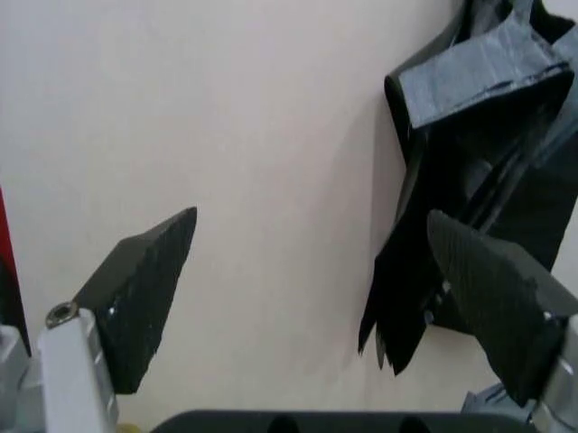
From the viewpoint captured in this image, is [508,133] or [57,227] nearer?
[508,133]

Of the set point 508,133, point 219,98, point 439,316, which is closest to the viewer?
point 508,133

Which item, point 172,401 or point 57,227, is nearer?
point 57,227

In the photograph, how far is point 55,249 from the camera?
39.1 centimetres

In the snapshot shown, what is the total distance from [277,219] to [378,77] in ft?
0.634

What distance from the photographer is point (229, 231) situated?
1.335 ft

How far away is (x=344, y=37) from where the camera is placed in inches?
14.25

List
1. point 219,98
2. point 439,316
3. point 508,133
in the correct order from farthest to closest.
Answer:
point 439,316 > point 219,98 > point 508,133

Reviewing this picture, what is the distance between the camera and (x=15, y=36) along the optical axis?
33.1 cm

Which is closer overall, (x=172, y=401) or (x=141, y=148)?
(x=141, y=148)

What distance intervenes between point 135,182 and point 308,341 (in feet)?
0.997

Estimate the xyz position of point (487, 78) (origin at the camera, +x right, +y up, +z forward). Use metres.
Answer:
(0.194, 0.103, 0.282)

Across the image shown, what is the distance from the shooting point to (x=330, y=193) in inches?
16.04

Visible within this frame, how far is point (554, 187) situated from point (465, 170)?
0.536ft

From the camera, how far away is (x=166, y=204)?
0.391m

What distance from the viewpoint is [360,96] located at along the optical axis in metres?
0.380

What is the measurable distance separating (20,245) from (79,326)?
445 mm

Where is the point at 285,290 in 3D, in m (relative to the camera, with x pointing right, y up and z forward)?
(-0.003, -0.077, 0.435)

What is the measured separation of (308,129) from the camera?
0.385 m

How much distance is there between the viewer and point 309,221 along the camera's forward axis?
16.29 inches

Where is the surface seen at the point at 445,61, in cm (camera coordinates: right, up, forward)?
(16.6, 12.5, 30.6)

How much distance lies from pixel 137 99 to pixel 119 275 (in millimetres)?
334

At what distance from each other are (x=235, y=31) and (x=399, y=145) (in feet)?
0.795
